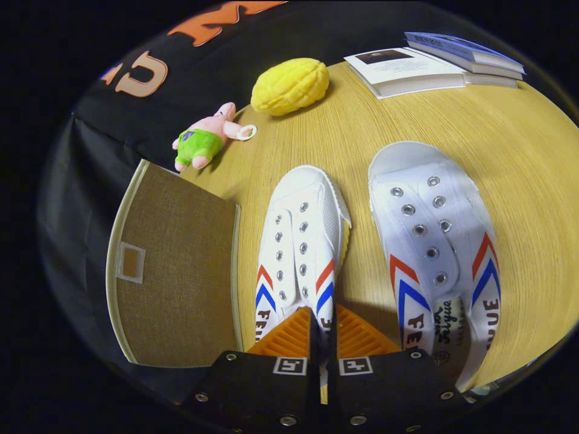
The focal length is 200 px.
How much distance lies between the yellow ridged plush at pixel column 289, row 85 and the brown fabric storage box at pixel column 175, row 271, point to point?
35.1 cm
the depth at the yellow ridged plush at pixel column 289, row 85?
26.7 cm
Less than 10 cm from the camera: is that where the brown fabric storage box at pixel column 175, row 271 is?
No
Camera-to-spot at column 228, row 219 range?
28.9 cm
